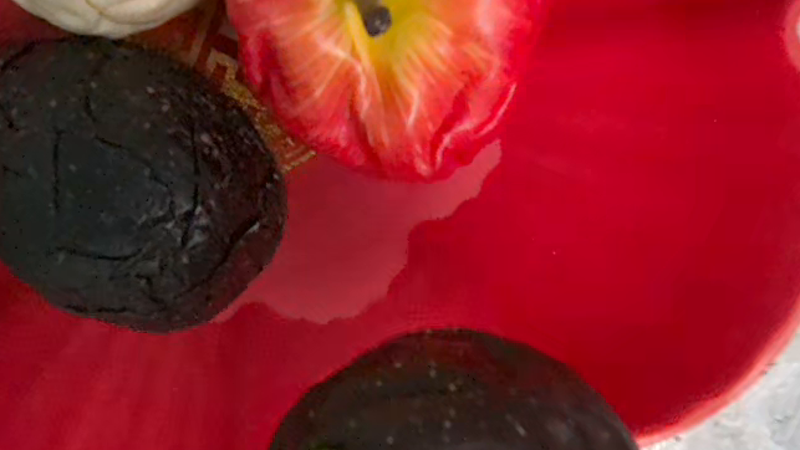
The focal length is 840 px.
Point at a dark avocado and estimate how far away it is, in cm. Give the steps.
Position in the image: (106, 170)
Edge pixels: (15, 273), (201, 79)
Size in pixels = √((201 - 15)² + (273 - 79)²) = 269 px
Physical size ≈ 5.5 cm
Distance from the camera = focal length × physical size / size in pixels = 840 × 5.5 / 269 = 17.2 cm
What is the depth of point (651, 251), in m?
0.19
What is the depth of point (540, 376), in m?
0.12
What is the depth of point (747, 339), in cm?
17.2
